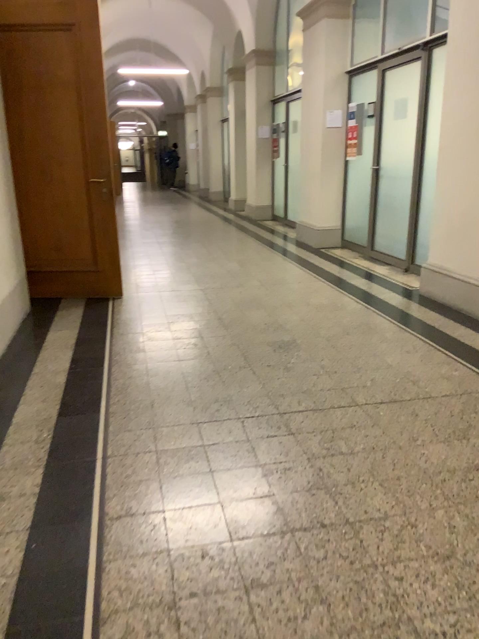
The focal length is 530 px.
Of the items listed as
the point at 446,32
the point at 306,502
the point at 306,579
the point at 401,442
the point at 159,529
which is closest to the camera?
the point at 306,579

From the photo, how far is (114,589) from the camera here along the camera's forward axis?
1.51 meters

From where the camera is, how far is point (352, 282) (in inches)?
196

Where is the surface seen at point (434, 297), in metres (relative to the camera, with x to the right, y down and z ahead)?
(1.59, -0.13, 4.31)

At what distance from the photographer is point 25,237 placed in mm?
4445

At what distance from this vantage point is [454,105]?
4141mm

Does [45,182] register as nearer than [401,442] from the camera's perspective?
No

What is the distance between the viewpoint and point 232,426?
7.93 feet

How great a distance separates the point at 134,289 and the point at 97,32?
2099mm

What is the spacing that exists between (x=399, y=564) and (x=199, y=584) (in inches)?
23.6

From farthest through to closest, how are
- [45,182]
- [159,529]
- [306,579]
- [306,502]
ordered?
1. [45,182]
2. [306,502]
3. [159,529]
4. [306,579]

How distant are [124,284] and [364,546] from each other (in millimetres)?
3730

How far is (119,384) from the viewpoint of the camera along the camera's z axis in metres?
2.90

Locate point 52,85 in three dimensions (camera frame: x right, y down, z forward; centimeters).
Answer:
(-150, -183, 425)

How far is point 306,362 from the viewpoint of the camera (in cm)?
317

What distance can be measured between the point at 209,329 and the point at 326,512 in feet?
6.80

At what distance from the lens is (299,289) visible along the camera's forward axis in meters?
4.80

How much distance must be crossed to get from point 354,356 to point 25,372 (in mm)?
1970

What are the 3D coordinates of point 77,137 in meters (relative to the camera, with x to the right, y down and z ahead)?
(-1.31, -1.43, 4.32)

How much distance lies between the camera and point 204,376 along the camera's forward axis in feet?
9.75

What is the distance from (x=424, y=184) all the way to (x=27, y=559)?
158 inches

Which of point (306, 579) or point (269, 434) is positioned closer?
point (306, 579)

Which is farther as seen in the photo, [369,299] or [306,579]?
[369,299]
